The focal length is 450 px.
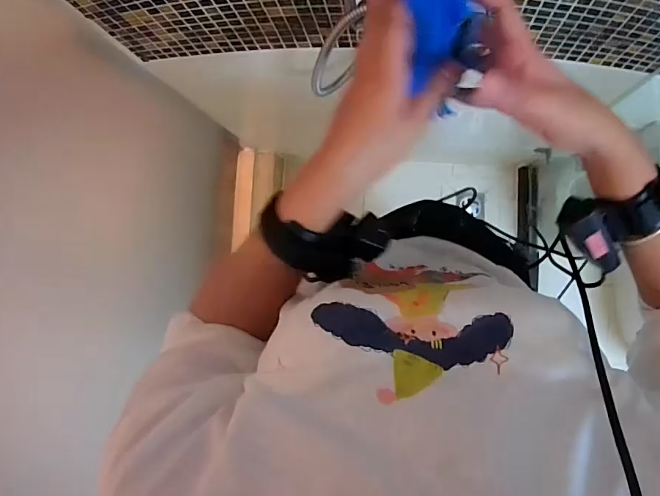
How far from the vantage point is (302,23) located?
570 mm

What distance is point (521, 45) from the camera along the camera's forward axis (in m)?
0.252

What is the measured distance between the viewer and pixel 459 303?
0.938ft

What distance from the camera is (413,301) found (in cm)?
28.9

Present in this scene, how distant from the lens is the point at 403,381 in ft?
0.801

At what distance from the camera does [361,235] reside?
34.6 centimetres

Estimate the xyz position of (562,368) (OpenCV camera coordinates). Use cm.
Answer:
(14.0, 7.6, 24.3)

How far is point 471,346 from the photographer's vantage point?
0.860 feet

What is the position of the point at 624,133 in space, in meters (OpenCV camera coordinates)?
(0.202, -0.079, 0.255)

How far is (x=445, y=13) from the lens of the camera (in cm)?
25.0

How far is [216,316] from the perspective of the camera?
372 mm

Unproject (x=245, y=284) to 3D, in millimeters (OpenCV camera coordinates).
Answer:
(-70, 30, 367)
